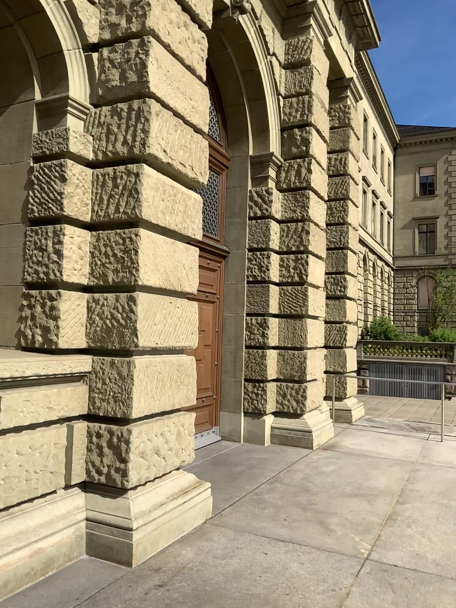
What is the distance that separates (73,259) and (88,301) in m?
0.35

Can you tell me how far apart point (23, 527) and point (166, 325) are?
175 cm

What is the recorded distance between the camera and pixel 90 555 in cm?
374

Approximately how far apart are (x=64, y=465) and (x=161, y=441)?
81 cm

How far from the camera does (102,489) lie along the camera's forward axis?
3.89 meters

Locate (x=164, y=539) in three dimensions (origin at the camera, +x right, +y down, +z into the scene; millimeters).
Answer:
(-488, 1868, 3893)

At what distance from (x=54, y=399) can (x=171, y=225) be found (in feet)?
5.47

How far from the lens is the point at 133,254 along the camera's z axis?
3951mm

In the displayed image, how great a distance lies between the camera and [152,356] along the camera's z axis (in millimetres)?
4047

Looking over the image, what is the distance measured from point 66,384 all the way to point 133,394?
498mm

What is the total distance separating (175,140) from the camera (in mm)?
4285

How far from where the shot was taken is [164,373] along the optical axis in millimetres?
4156

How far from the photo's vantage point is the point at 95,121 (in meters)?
4.14

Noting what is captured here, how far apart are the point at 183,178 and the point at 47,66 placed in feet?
4.58

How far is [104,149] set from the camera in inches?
162

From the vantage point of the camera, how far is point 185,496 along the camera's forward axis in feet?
13.7

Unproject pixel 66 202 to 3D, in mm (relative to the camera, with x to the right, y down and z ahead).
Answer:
(-1278, -760, 4008)

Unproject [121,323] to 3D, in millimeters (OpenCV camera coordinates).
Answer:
(-829, 200, 3941)
